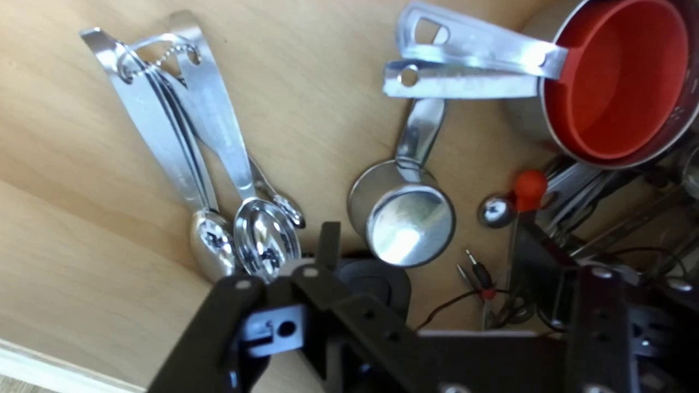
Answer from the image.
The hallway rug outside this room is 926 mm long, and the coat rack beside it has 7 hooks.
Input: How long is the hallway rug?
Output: 926 mm
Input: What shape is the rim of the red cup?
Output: The rim of the red cup is round.
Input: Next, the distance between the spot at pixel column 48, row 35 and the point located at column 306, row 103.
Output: About 0.113m
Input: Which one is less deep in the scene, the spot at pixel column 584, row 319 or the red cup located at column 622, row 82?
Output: The spot at pixel column 584, row 319
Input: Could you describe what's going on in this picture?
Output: Metal measuring spoons, measuring cups and other small utensils are spread over a light wooden surface. A red cup sits inside a metal one at the upper right, and dark gripper parts reach in from the bottom edge.
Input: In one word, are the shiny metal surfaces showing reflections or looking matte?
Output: Reflections
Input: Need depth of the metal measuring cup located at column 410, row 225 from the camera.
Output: About 0.202m
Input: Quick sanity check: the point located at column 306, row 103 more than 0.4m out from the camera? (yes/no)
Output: No
